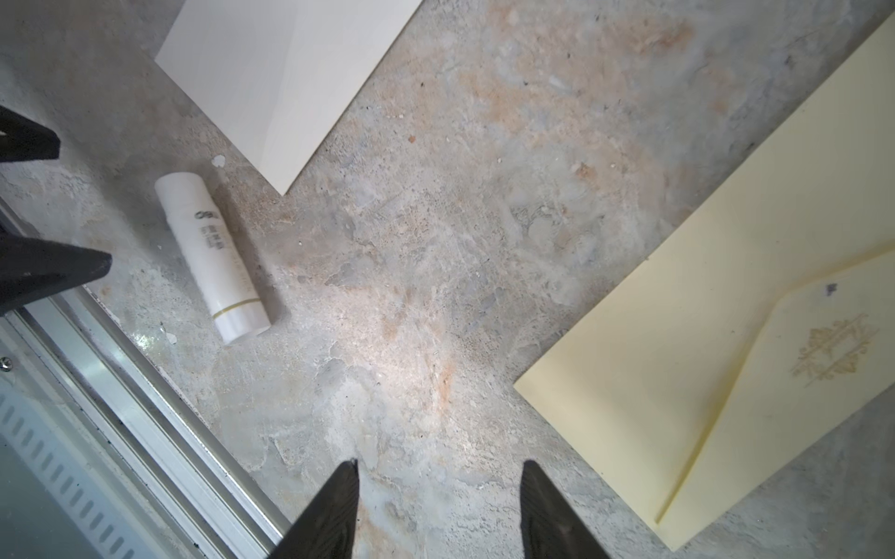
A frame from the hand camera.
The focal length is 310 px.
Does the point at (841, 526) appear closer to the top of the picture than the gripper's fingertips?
no

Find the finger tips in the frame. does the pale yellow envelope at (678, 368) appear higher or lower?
higher

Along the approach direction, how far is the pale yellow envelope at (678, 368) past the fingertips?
around 5.7 cm

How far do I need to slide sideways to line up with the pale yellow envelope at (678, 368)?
right 12.0 cm

